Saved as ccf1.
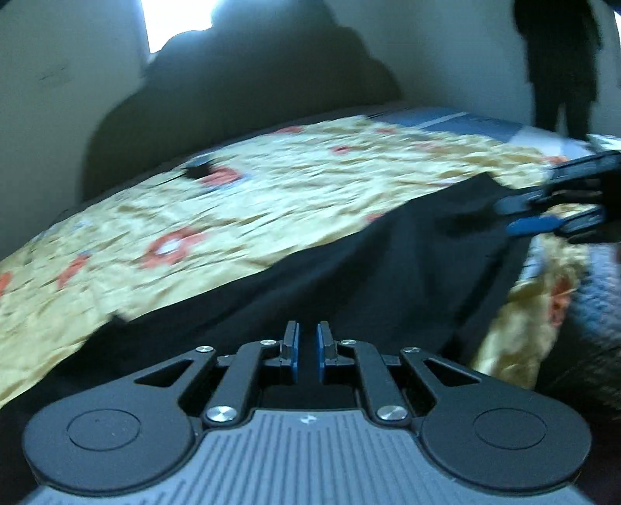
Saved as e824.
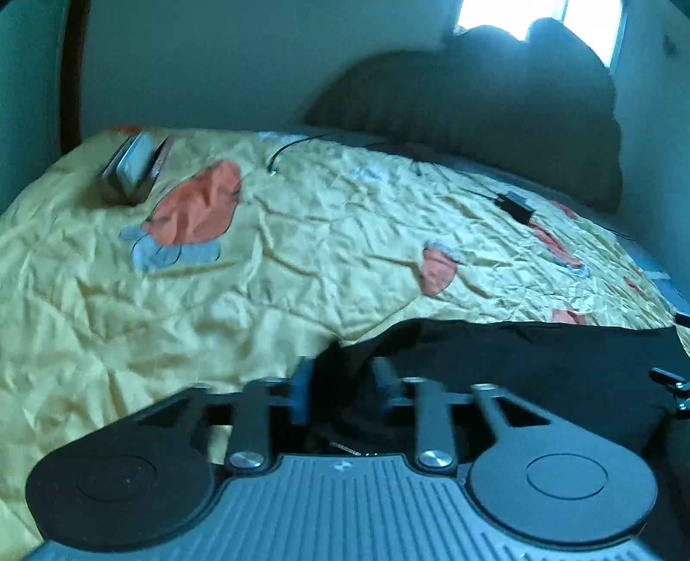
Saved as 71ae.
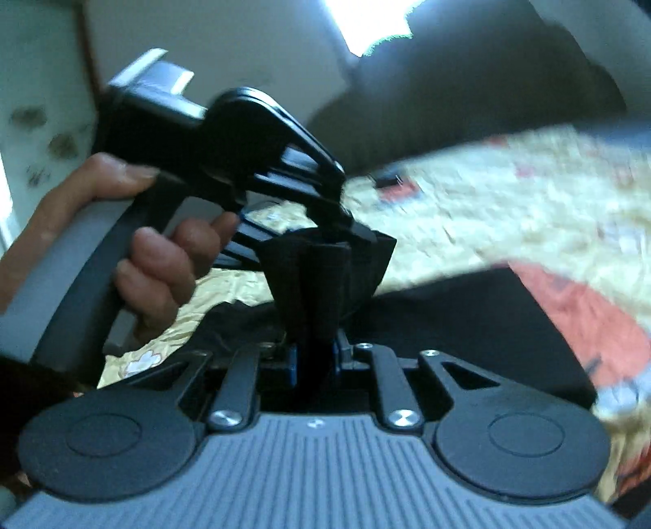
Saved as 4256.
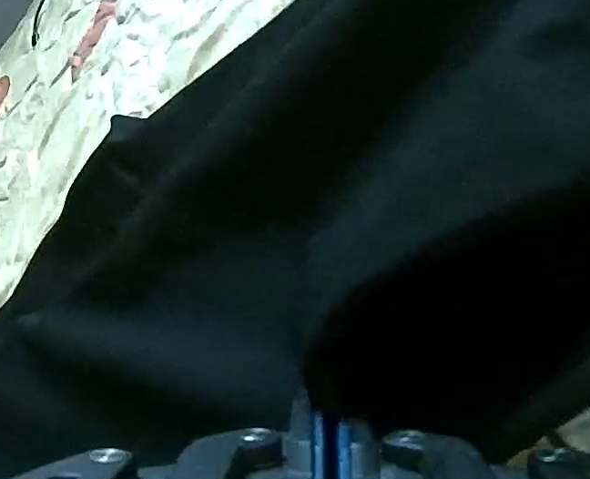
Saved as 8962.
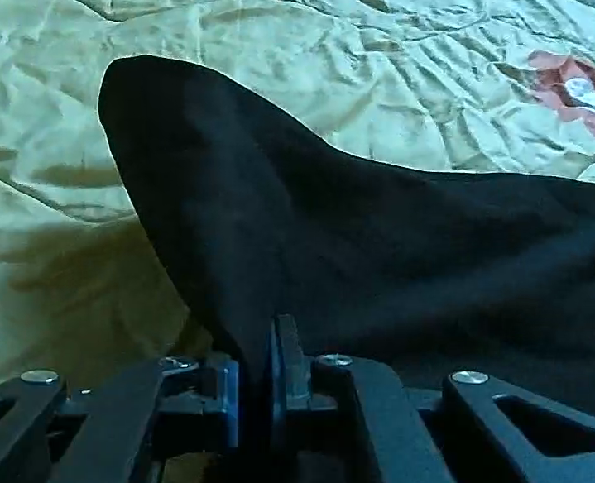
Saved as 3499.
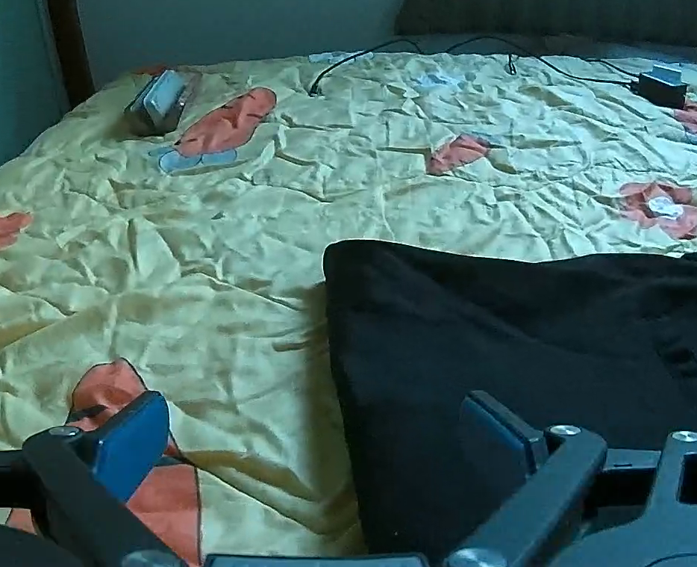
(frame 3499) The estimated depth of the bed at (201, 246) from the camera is 39 cm.
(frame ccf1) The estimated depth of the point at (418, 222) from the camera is 31 cm.
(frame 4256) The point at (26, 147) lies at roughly 50 cm from the camera.
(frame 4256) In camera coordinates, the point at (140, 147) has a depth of 27 cm.
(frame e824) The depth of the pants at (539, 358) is 24 cm.
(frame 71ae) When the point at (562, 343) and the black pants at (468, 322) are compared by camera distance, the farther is the black pants at (468, 322).
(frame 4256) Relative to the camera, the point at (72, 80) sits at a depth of 48 cm.
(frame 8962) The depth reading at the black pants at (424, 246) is 19 cm.
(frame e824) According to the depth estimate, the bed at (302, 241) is 29 cm from the camera.
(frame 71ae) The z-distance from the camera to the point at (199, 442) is 5 cm.
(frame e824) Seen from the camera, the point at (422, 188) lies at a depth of 51 cm.
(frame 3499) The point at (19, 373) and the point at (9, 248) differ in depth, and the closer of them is the point at (19, 373).
